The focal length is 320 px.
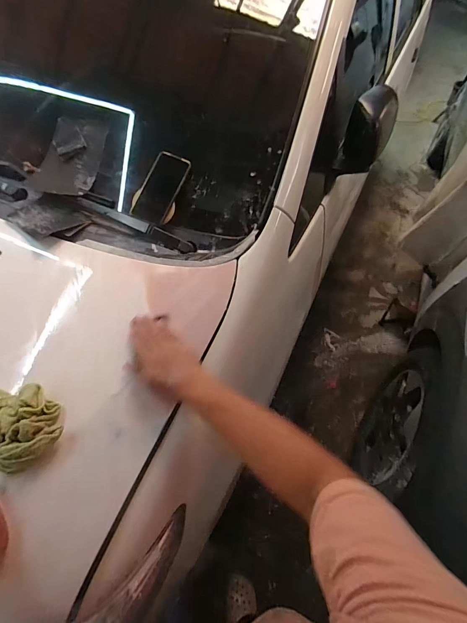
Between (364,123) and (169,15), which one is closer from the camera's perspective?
(364,123)

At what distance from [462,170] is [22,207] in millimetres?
1919

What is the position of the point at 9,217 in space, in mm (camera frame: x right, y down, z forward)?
(-503, -211, 728)

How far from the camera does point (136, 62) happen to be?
2094mm

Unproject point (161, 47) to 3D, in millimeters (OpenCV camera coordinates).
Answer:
(-458, -1681, 2063)

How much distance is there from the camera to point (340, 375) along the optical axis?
6.512 ft

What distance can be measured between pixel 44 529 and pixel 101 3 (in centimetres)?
265.4

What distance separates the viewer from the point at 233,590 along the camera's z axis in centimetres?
119.6

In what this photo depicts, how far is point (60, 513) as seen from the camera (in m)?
0.515

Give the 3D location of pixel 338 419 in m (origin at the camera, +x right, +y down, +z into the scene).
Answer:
(0.594, 0.608, 1.832)

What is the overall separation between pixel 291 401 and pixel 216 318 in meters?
1.305

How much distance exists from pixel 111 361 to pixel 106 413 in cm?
9.2

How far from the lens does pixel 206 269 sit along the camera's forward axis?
0.679 metres

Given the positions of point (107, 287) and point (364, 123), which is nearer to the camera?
point (107, 287)

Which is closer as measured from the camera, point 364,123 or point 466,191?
point 364,123

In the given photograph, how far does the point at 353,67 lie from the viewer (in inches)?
73.51

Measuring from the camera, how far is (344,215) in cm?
138.2

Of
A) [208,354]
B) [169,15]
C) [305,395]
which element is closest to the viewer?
[208,354]

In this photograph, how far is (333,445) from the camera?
1702mm

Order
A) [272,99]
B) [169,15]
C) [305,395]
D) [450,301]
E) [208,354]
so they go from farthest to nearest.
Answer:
[169,15], [305,395], [450,301], [272,99], [208,354]

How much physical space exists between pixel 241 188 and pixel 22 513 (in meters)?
0.742

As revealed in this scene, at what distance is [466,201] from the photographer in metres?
1.251

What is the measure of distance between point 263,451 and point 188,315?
291 mm
